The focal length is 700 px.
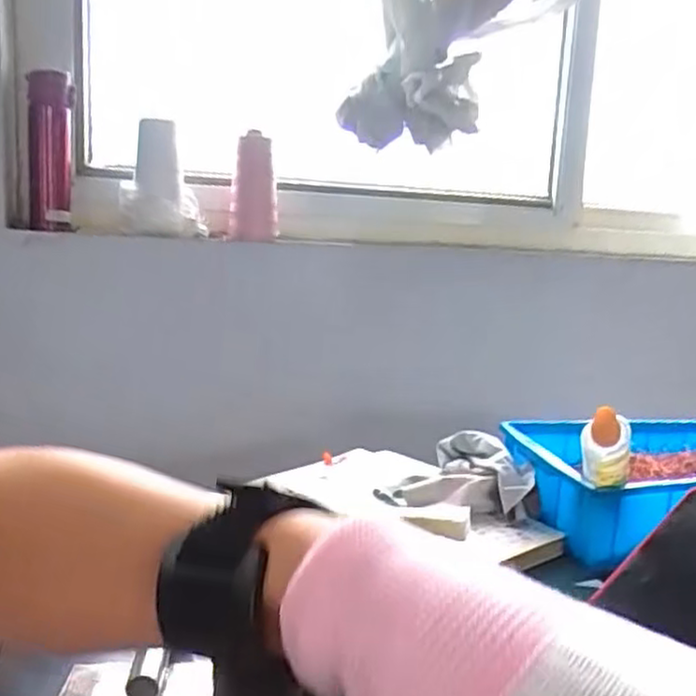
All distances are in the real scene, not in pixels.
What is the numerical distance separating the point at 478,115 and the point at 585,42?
0.55 metres

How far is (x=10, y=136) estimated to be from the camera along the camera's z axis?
0.96m

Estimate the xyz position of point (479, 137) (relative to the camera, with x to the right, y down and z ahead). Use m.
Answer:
(0.210, -0.337, 1.115)

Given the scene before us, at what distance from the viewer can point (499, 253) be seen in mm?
1257

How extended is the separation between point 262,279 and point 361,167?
0.826 ft

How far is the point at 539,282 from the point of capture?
1310 mm

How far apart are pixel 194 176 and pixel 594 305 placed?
0.78m

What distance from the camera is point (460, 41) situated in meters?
1.18

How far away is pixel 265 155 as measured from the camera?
1061 millimetres

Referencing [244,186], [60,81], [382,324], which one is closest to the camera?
[60,81]

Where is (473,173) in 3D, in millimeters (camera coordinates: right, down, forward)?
(216, -299, 1199)

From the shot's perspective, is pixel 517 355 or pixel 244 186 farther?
pixel 517 355

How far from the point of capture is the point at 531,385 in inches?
57.08

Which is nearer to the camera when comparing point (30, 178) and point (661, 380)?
point (30, 178)

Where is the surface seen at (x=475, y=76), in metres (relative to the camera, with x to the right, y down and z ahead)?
(0.195, -0.416, 1.069)

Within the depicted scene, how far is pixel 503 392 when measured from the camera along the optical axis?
4.803 feet

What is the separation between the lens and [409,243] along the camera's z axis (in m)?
1.23

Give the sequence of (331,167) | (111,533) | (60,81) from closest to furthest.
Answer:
(111,533) → (60,81) → (331,167)

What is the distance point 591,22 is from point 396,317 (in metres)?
0.72

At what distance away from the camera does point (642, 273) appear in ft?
4.30

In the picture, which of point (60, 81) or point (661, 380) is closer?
point (60, 81)

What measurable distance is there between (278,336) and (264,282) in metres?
0.14

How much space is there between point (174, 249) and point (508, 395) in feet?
2.50
